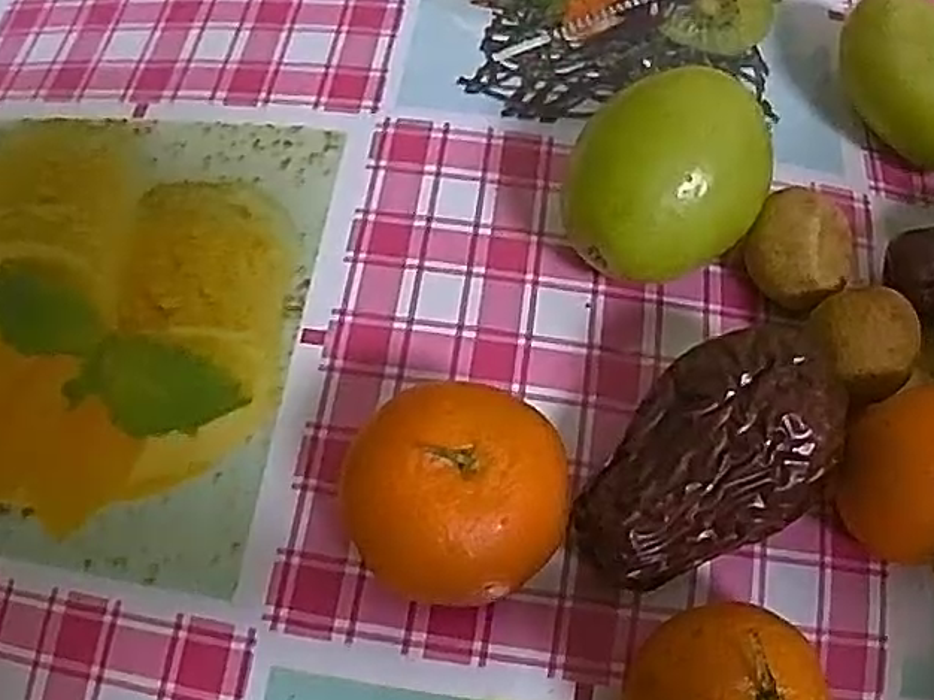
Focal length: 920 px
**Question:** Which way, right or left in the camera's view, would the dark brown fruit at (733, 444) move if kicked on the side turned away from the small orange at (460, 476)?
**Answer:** Left

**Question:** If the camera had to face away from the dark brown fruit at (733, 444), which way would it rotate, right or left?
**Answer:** Left

